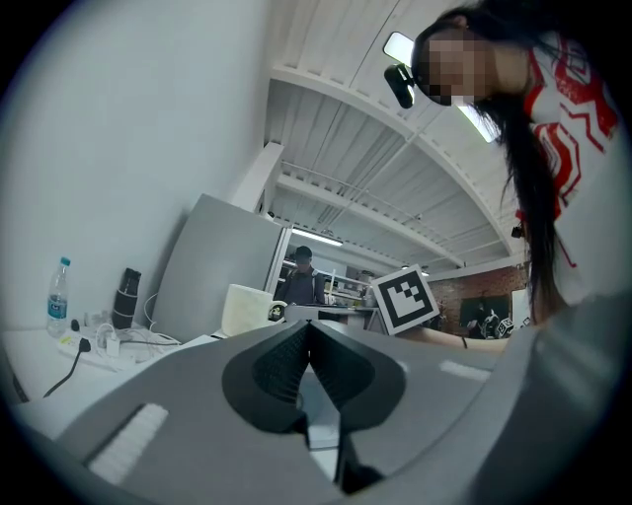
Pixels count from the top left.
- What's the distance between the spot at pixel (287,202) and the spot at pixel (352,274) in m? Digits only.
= 2.43
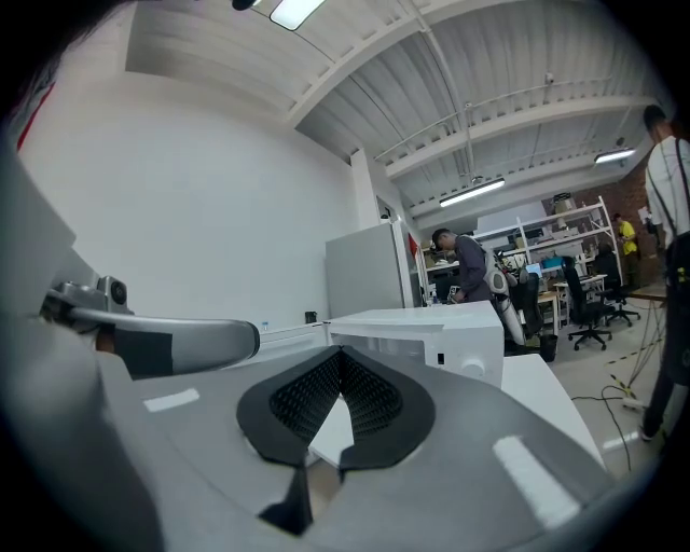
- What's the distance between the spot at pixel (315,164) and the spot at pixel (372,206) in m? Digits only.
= 0.71
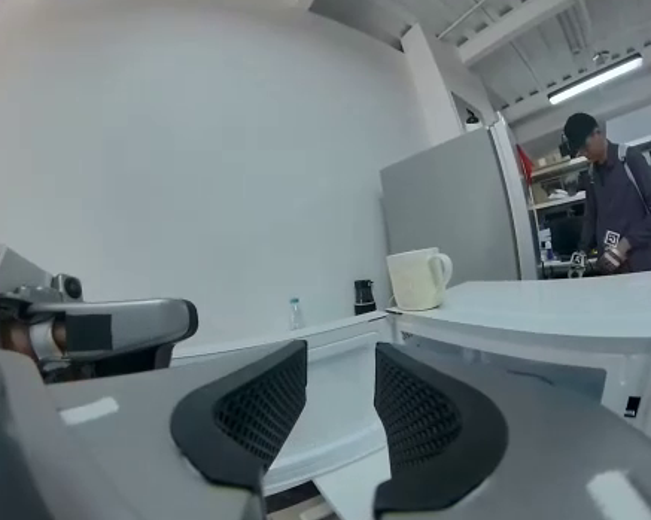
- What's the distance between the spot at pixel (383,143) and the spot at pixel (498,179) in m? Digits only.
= 0.71
